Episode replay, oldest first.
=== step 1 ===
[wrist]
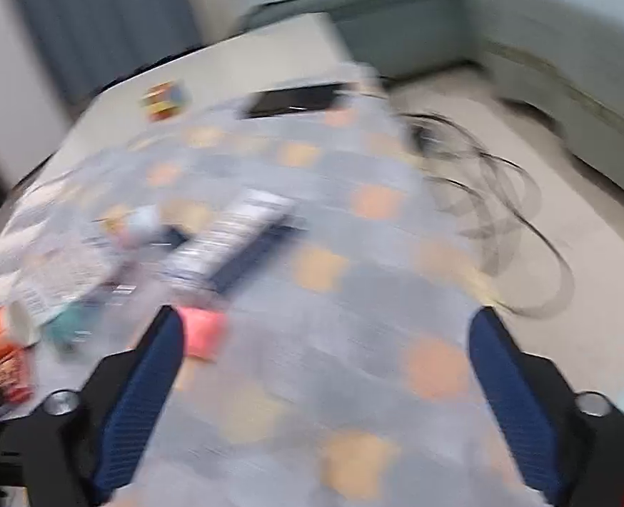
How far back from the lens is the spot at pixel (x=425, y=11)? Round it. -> Approximately 122 cm.
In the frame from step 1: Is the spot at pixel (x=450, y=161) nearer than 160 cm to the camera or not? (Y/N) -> Y.
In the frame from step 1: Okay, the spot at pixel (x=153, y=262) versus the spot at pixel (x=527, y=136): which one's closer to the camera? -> The spot at pixel (x=153, y=262).
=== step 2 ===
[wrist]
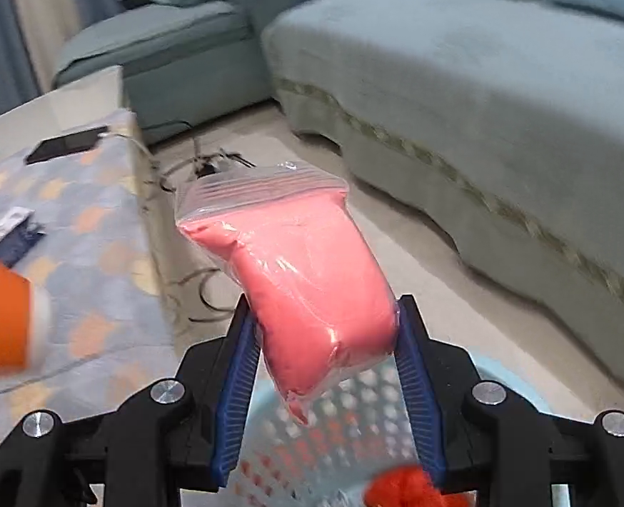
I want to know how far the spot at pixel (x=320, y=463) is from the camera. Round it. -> Approximately 43 cm.
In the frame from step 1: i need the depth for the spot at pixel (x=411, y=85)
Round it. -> Approximately 141 cm.
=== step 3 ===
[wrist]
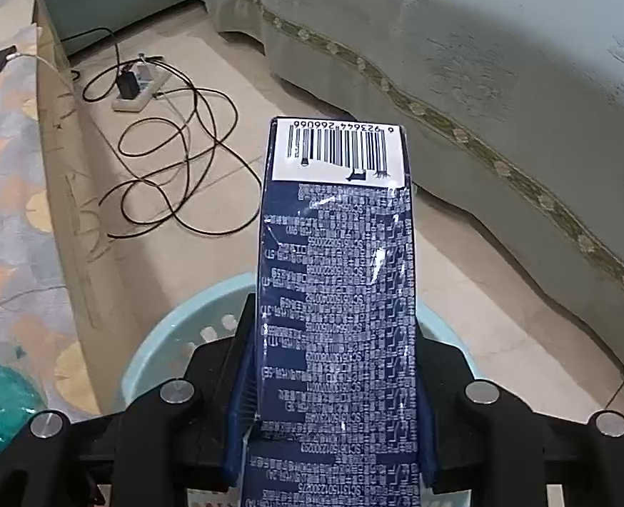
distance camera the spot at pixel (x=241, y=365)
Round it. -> Approximately 9 cm.
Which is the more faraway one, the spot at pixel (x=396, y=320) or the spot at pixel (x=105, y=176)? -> The spot at pixel (x=105, y=176).
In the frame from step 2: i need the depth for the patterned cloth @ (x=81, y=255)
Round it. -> Approximately 42 cm.
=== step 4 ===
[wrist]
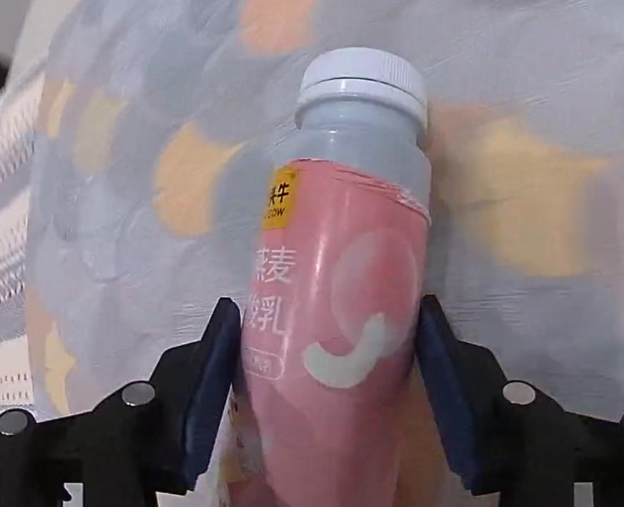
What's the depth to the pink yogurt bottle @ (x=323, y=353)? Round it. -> Approximately 10 cm.
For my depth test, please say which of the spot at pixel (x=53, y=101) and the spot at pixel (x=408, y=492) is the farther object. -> The spot at pixel (x=53, y=101).
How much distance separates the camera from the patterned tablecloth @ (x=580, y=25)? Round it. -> Approximately 13 cm.
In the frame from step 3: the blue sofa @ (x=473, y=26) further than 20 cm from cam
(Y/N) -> Y.
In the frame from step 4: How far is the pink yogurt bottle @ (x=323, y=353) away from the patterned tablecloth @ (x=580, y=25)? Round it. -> Approximately 15 cm.
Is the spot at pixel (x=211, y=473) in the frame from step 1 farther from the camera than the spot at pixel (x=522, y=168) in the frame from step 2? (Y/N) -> N.
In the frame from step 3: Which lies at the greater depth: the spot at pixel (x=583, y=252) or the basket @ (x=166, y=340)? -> The spot at pixel (x=583, y=252).
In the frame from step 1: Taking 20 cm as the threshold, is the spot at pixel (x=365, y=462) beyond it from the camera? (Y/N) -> Y.
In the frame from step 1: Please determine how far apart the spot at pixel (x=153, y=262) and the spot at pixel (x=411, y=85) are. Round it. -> Approximately 127 cm.
